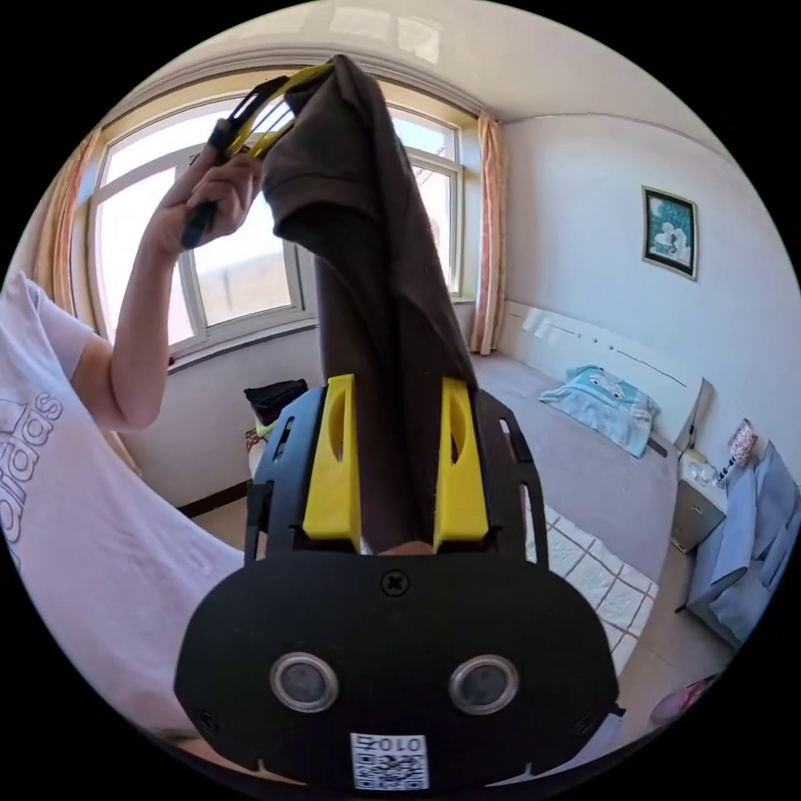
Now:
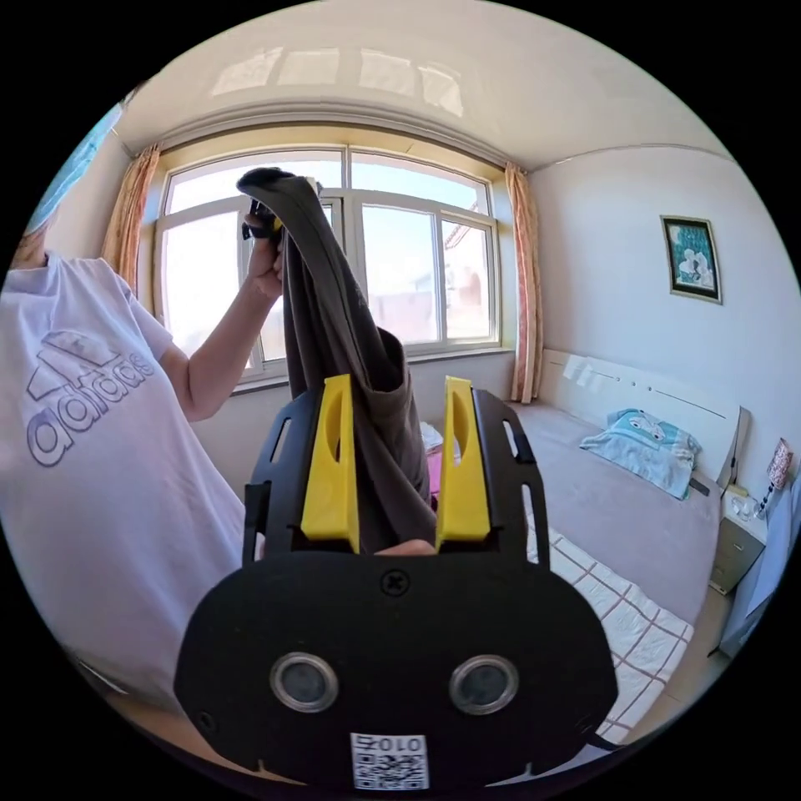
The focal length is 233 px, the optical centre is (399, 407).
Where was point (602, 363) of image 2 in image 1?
[564, 319]
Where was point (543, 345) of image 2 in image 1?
[505, 296]
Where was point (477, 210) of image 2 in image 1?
[443, 155]
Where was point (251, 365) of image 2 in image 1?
[193, 333]
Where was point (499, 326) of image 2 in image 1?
[459, 275]
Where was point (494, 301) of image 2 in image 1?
[455, 249]
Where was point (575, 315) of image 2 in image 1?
[539, 270]
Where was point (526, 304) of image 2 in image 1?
[489, 255]
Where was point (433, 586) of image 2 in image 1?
on the gripper
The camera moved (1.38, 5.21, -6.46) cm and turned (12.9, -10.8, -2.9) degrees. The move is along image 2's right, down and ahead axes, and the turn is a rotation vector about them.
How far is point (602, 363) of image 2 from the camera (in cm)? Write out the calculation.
Match in image 1: (564, 319)
Lens distortion: too large to triangulate
Estimated depth: about 163.3 cm
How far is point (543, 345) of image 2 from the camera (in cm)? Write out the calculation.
Match in image 1: (505, 296)
Lens distortion: too large to triangulate
Estimated depth: about 220.0 cm
